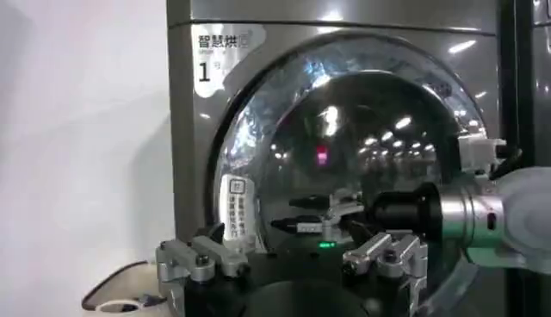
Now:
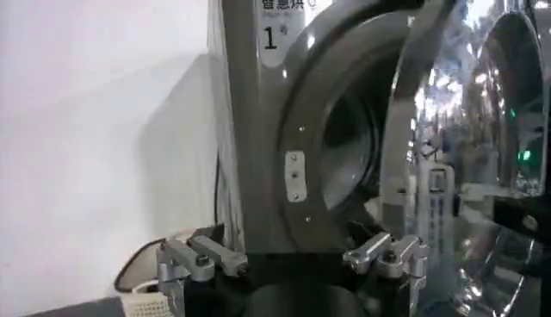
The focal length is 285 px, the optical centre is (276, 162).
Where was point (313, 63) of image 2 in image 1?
[244, 97]
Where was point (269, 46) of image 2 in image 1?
[204, 78]
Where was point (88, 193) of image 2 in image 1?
[77, 212]
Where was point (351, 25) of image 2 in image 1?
[282, 62]
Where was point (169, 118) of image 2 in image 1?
[159, 145]
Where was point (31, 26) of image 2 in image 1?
[46, 60]
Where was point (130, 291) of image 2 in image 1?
[92, 310]
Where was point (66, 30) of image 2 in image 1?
[75, 64]
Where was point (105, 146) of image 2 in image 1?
[98, 168]
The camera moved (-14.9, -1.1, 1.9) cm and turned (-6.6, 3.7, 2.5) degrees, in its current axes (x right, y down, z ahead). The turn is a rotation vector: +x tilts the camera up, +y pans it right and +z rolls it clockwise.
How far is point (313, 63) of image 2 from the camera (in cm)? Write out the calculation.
Match in image 1: (244, 97)
Lens distortion: small
Corrected for the turn = (244, 97) rotated by (6.6, -3.7, -2.5) degrees = (220, 62)
Disparity in x = 220 - 313 = -93 px
Pixels from centre = 220 - 276 = -56 px
Depth = (focal length * move right - pixels from centre * move ahead) / disparity = (285 * (-14.9) - (-56) * 1.9) / (-93) = (-4246.5 - (-106.4)) / (-93) = -4140.1 / (-93) = 44.5 cm
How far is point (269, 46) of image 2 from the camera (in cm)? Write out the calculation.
Match in image 1: (204, 78)
Lens distortion: small
Corrected for the turn = (204, 78) rotated by (6.6, -3.7, -2.5) degrees = (176, 43)
Disparity in x = 176 - 269 = -93 px
Pixels from centre = 176 - 276 = -100 px
Depth = (focal length * move right - pixels from centre * move ahead) / disparity = (285 * (-14.9) - (-100) * 1.9) / (-93) = (-4246.5 - (-190)) / (-93) = -4056.5 / (-93) = 43.6 cm
